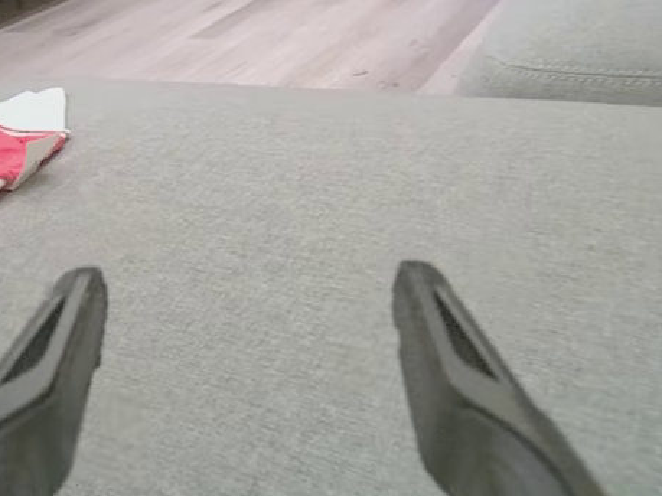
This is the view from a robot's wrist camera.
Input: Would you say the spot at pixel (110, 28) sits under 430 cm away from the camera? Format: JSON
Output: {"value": true}
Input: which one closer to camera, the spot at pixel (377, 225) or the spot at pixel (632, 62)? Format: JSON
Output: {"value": "spot at pixel (377, 225)"}
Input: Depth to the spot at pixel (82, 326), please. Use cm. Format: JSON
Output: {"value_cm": 9.2}
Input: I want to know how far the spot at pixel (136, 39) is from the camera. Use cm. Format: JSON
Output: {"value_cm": 191.4}
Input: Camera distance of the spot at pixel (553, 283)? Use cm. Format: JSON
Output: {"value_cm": 25.8}
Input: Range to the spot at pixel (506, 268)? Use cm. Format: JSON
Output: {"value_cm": 26.7}
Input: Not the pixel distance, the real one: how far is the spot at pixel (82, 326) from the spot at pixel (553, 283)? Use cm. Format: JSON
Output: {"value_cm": 19.8}
